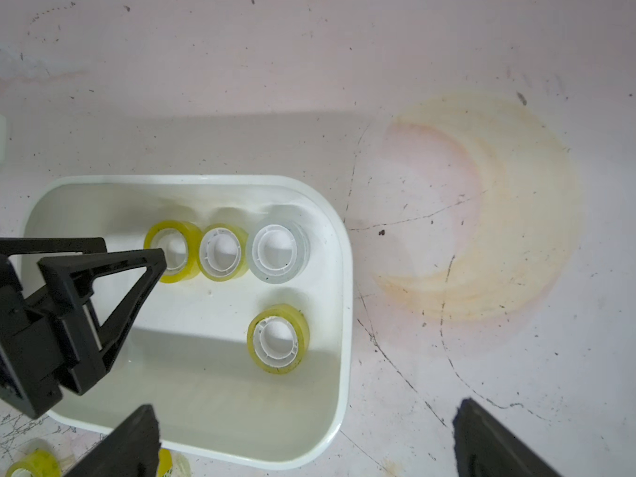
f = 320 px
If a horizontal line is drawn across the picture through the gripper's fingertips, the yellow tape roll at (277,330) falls above it.
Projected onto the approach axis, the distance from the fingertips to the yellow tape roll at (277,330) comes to 133mm.
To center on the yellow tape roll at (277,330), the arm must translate left.
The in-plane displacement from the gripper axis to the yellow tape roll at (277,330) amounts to 22mm to the left and 85mm down.
